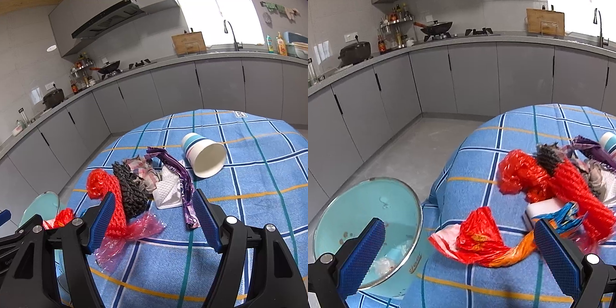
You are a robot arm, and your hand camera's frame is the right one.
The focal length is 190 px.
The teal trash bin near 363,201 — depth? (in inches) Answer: 13.7in or so.
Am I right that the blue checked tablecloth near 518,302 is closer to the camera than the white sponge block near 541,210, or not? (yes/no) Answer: yes
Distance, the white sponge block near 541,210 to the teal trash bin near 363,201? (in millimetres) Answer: Approximately 340mm.
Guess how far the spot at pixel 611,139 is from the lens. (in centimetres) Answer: Estimated at 26.7cm.
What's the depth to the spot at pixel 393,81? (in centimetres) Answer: It's roughly 143.1cm from the lens.
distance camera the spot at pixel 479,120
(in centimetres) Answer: Approximately 170.6cm.
